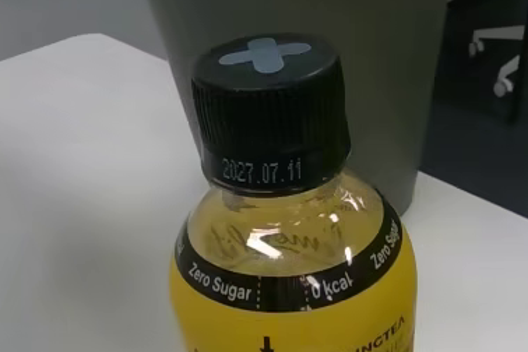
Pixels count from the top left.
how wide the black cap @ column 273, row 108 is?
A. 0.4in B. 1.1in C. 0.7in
B
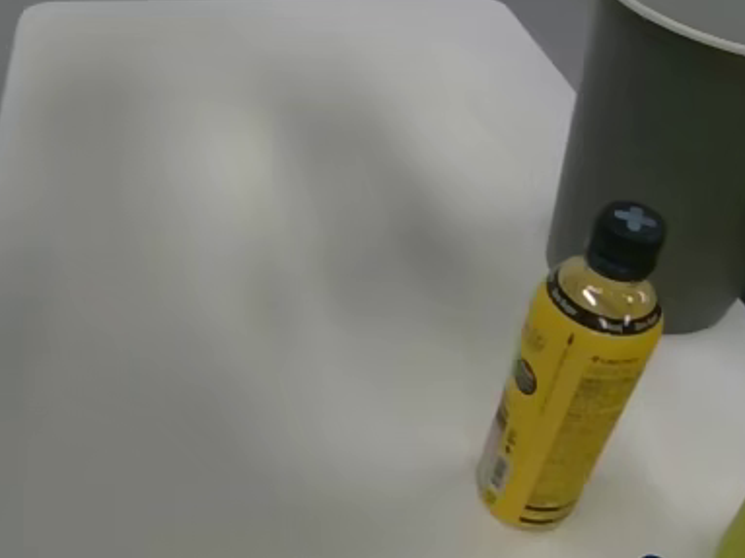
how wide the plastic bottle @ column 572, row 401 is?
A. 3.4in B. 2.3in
B
